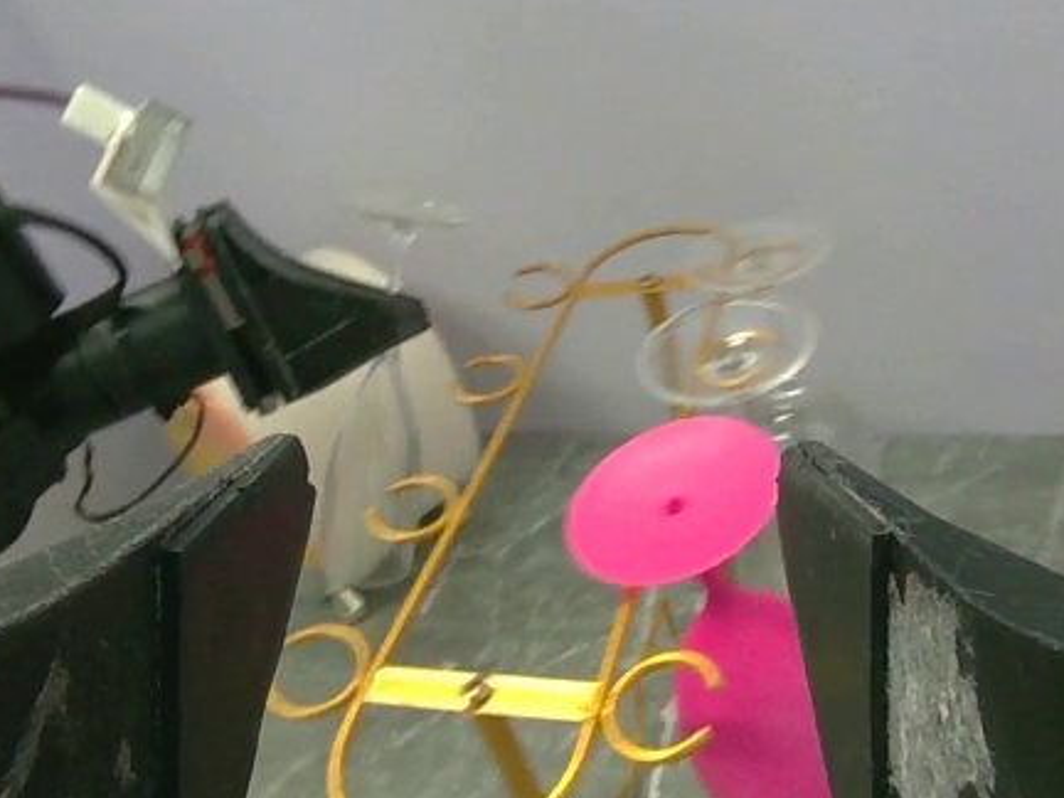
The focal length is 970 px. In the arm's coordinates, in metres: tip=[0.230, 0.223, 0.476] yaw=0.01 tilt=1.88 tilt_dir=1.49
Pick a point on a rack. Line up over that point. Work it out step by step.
Rack: pixel (493, 698)
Going straight down, the gripper lands: below the picture
Gap right in the picture ≈ -0.061 m
Gap up in the picture ≈ 0.067 m
Picture right, in the arm's axes = (cos(yaw), sin(yaw)) = (cos(0.01), sin(0.01)) = (1.000, 0.010)
Picture up, in the arm's axes = (-sin(yaw), cos(yaw)) = (-0.010, 1.000)
Move = gap right × picture right + gap up × picture up = -0.061 × (1.000, 0.010) + 0.067 × (-0.010, 1.000) = (-0.062, 0.066) m
Target = tip + move = (0.230, 0.223) + (-0.062, 0.066) = (0.168, 0.289) m
Length of the move = √((-0.062)² + 0.066²) = 0.091 m
Lined up before the move (within 0.02 m)? 0.091 ≥ 0.02, so no
